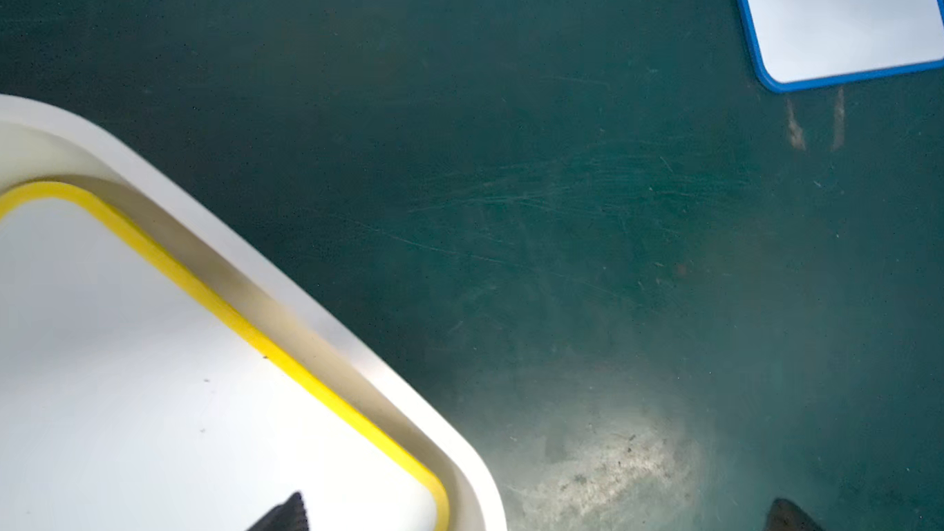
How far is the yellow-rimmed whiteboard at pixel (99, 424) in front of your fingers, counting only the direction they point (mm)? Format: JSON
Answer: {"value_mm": 77}
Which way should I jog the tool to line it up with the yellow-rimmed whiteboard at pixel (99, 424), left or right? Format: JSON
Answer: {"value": "left"}
